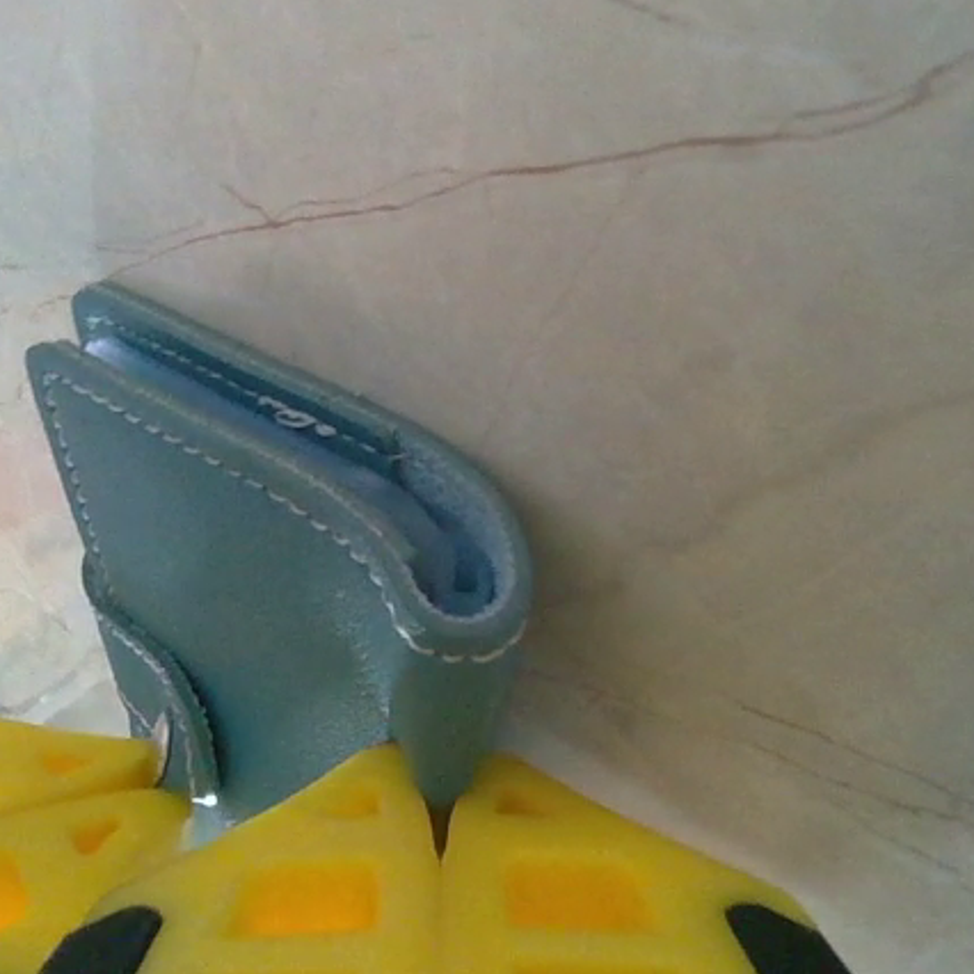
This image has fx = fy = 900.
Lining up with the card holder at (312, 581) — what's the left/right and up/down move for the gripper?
The offset is 1.3 cm left and 2.3 cm up.
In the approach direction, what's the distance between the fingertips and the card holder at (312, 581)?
0.7 cm in the pointing direction.
